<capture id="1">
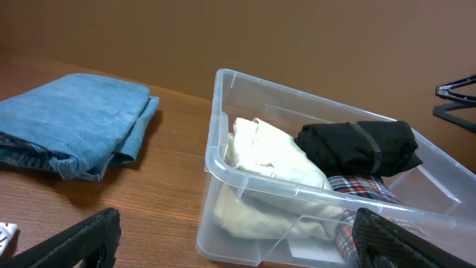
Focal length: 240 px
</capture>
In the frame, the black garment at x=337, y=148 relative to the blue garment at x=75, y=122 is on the right.
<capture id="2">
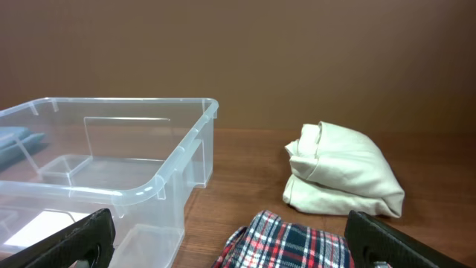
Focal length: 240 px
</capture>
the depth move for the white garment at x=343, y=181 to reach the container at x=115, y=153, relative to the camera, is farther
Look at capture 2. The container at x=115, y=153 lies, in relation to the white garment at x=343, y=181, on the left side of it in the image.
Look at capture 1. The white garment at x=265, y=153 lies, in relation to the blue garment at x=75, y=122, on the right side of it in the image.
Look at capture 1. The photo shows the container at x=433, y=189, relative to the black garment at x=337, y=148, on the right.
